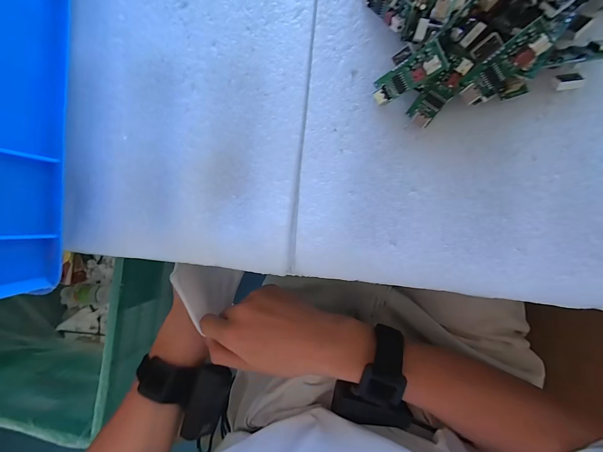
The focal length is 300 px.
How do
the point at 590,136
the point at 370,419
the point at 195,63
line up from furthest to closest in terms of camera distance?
the point at 370,419, the point at 195,63, the point at 590,136

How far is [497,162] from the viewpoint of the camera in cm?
16.6

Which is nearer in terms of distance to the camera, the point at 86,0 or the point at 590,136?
the point at 590,136

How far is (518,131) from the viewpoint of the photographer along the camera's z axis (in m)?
0.164

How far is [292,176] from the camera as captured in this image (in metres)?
0.183

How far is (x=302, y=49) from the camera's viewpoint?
18.2cm

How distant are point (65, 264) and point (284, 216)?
1032 millimetres

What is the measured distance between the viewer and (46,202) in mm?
204

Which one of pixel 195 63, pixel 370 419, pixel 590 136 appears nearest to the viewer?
pixel 590 136

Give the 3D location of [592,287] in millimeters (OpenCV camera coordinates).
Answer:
(154, 32, 161)

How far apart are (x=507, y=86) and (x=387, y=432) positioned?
0.295 metres

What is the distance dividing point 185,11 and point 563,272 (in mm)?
271

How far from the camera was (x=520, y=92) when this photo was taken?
159mm

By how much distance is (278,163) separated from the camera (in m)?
0.185

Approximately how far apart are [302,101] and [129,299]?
636 mm

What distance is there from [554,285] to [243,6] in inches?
9.53

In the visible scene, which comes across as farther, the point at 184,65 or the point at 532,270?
the point at 184,65

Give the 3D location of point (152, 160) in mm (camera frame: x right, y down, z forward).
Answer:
(-99, -44, 202)

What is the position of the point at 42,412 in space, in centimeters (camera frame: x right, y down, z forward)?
(-57.3, 41.3, 67.2)

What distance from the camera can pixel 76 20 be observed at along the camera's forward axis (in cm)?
20.5

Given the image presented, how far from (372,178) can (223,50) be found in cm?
12.3

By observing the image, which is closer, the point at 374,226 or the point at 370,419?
the point at 374,226

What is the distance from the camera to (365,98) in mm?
176
